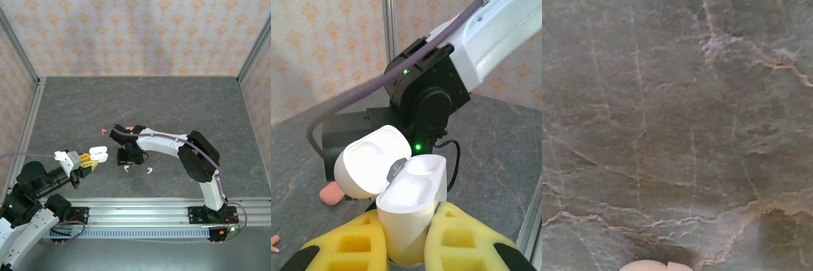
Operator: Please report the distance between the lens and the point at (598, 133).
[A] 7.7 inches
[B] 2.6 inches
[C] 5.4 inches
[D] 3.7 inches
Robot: [D]
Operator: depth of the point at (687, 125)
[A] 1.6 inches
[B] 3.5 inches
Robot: [B]
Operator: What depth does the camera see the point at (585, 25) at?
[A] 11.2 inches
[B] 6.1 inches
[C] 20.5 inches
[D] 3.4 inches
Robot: [D]
